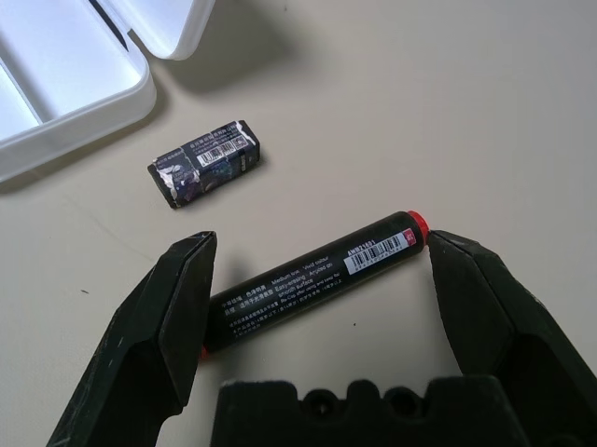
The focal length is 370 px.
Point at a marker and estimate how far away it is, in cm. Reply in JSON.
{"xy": [312, 276], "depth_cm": 13.0}
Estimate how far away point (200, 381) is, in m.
0.12
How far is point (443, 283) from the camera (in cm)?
11.0
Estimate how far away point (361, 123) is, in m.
0.16
